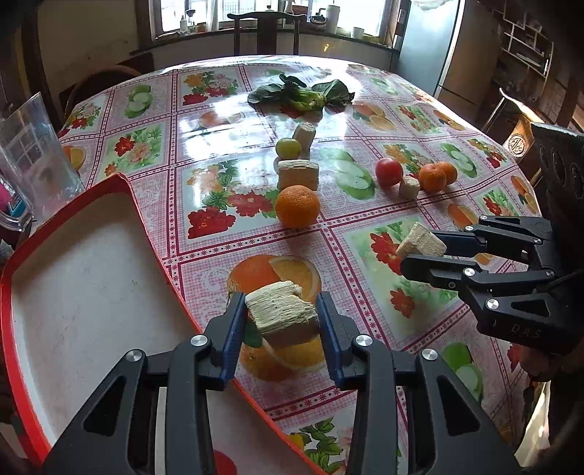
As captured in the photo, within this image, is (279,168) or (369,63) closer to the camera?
(279,168)

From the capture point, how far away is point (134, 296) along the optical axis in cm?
13.7

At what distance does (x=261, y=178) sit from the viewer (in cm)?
21.4

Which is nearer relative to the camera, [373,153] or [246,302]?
[246,302]

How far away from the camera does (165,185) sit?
0.20m

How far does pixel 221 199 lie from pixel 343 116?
239 mm

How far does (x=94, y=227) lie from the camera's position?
0.16 metres

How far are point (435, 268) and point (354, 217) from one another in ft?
0.31

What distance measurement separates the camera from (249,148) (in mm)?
239

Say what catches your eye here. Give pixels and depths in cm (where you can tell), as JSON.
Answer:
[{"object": "clear pitcher", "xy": [33, 154]}, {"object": "green fruit", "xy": [288, 148], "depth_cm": 21.5}, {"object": "red tray", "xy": [22, 256]}, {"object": "tomato", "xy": [389, 173], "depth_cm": 20.7}, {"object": "red fruit", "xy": [223, 462]}]

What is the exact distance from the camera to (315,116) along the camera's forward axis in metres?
0.29

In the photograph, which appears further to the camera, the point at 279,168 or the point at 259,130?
the point at 259,130

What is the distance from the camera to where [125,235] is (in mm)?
164

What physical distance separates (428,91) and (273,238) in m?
1.63

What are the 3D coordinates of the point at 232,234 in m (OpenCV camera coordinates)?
(-0.038, -0.005, 0.176)

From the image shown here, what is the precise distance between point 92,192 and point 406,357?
0.882 ft

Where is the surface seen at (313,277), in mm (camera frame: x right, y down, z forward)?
(24, 27, 160)

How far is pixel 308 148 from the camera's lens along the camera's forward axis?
24.5 centimetres
